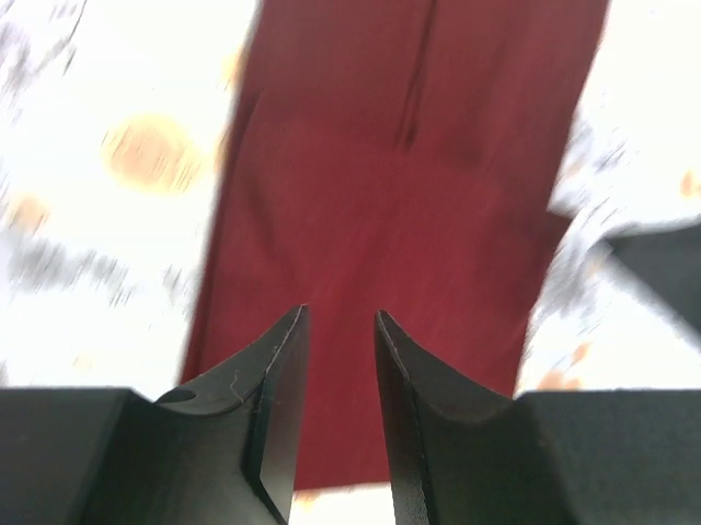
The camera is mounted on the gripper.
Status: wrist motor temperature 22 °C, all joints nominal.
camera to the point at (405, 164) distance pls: 241 mm
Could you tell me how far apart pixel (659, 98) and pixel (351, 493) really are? 414 mm
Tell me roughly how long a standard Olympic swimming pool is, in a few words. 50 metres long
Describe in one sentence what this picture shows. A dark red piece of fabric with some folds lies on a white surface with blurry orange and grey markings, seen from above between two dark gripper fingers, with part of a dark grey object at the right edge.
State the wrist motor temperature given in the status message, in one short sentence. The wrist motor temperature is 22 °C.
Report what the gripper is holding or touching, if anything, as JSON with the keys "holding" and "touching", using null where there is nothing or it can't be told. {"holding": null, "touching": null}
